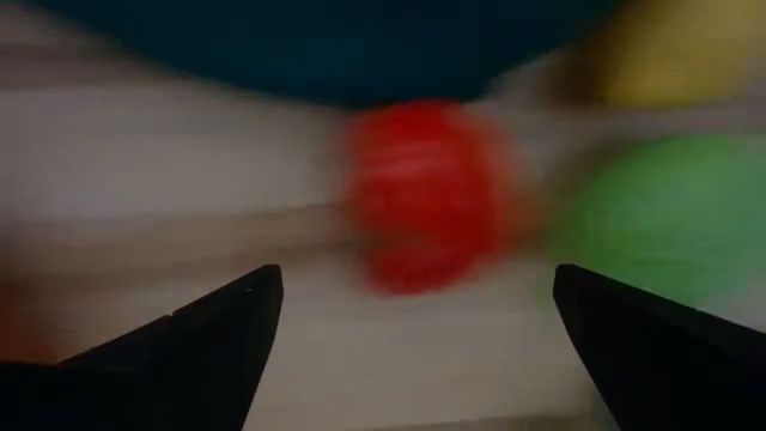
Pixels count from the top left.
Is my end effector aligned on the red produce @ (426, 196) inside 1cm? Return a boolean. False
